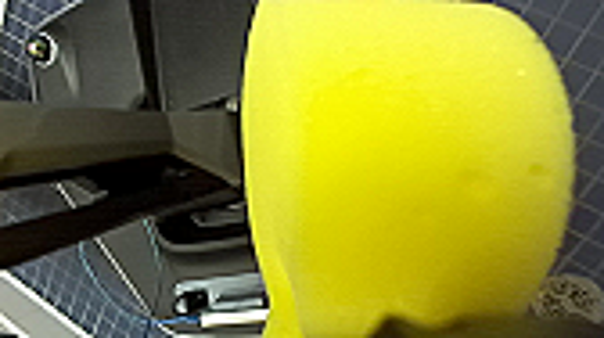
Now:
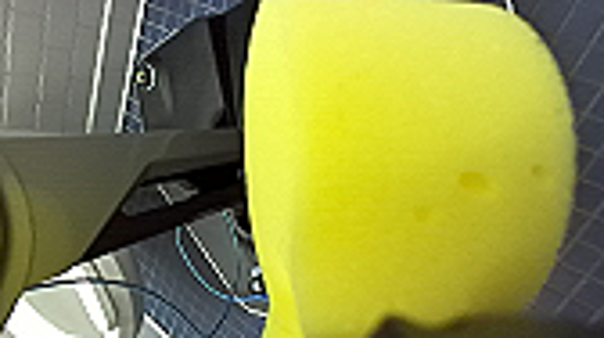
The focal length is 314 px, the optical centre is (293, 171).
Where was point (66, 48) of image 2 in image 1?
out of view
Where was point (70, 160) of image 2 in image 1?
out of view
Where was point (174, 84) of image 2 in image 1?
[81, 62]
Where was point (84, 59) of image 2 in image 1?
out of view
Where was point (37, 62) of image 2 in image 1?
out of view
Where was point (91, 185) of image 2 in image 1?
out of view
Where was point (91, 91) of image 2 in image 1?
out of view
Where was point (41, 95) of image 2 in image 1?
out of view
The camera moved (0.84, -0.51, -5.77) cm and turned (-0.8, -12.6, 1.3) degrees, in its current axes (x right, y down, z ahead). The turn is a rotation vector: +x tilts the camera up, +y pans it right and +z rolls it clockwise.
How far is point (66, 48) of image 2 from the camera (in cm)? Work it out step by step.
Same point in image 1: out of view, so can't triangulate
Depth by eye: about 100.6 cm
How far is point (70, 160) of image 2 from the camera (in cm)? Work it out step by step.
Same point in image 1: out of view, so can't triangulate
Depth by eye: about 17.7 cm
